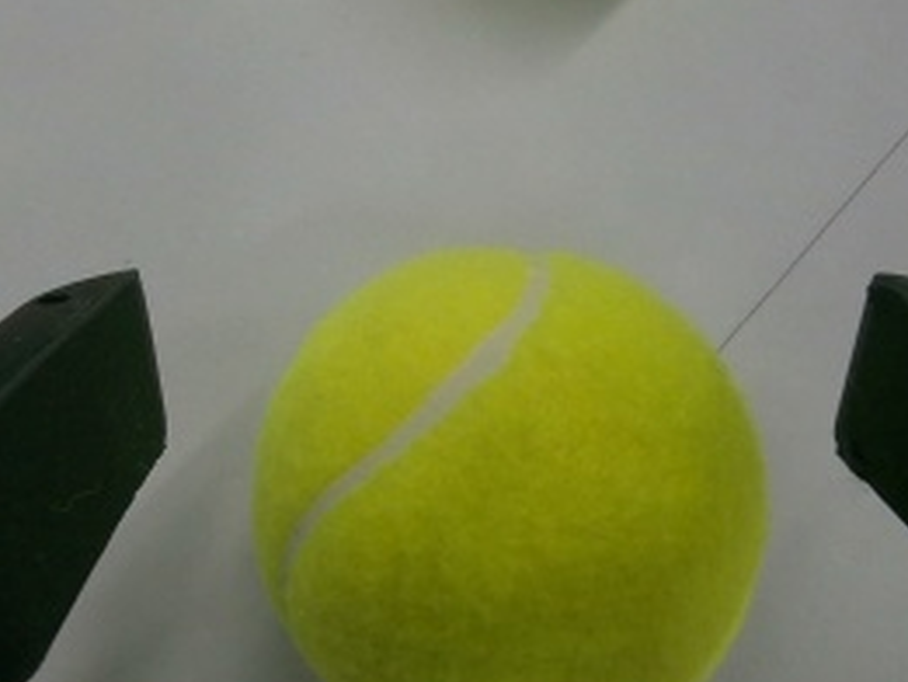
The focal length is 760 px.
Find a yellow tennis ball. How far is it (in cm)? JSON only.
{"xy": [513, 506], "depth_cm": 7.1}
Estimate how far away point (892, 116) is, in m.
0.17
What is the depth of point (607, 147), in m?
0.16
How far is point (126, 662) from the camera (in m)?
0.12
